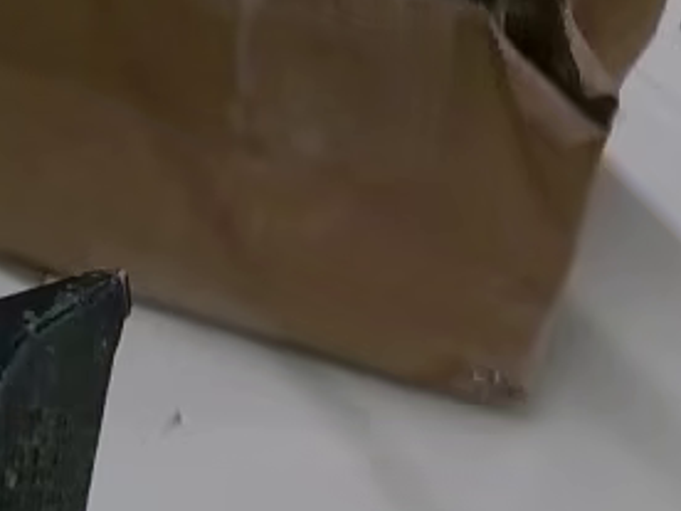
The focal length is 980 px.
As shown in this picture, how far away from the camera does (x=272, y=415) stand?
27.4 centimetres

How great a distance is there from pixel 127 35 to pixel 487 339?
11.7 cm

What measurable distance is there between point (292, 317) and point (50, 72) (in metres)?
0.089

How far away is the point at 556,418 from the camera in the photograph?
0.919 feet

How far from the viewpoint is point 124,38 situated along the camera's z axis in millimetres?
224

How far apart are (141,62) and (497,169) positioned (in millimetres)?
86

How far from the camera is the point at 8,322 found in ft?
0.269

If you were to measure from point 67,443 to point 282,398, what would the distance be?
19.5 cm

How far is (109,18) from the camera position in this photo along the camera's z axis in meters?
0.222

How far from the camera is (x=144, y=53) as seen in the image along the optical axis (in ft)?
0.738

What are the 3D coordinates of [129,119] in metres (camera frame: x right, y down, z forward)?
(-0.052, -0.033, 0.238)

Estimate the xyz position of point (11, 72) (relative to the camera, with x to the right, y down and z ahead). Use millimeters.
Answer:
(-81, -45, 240)

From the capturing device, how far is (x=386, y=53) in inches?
8.20

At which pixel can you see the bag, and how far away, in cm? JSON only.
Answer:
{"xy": [225, 134], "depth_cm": 23.3}

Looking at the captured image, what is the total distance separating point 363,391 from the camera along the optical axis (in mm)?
281
